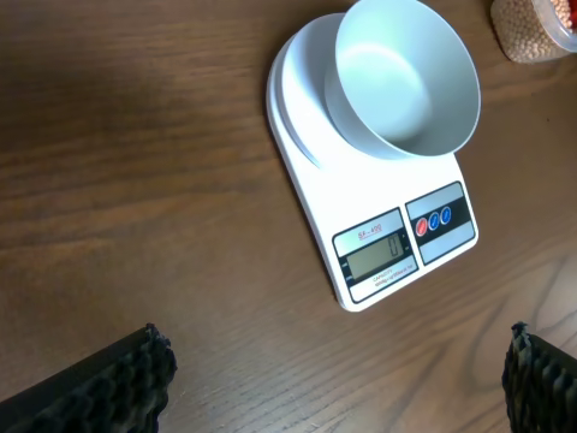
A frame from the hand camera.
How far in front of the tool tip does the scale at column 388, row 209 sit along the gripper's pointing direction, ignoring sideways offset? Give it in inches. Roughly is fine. 8in
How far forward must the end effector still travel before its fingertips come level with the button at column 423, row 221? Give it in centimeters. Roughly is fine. 22cm
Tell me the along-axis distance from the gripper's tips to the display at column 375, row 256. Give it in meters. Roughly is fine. 0.19m
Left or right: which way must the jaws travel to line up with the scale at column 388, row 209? Right
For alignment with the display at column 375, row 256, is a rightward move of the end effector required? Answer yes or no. Yes
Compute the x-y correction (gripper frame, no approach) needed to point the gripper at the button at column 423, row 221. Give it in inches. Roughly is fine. 3in right / 3in down
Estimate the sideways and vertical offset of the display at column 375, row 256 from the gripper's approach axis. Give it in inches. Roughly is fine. 1in right / 4in down
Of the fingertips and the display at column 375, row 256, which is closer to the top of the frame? The display at column 375, row 256
